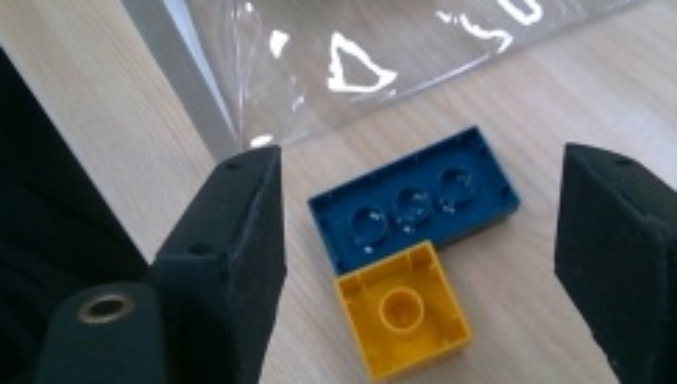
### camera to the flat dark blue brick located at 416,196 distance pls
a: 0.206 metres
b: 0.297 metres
a: 0.206 metres

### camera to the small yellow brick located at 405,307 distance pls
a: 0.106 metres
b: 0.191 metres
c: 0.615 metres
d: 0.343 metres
b: 0.191 metres

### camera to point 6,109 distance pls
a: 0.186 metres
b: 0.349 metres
b: 0.349 metres

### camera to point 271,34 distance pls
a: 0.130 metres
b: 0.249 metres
b: 0.249 metres

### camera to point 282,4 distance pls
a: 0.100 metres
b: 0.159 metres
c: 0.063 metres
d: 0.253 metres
d: 0.253 metres

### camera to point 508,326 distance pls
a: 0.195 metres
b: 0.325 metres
a: 0.195 metres

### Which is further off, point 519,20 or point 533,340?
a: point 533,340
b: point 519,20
b: point 519,20

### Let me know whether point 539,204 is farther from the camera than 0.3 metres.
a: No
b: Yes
a: No

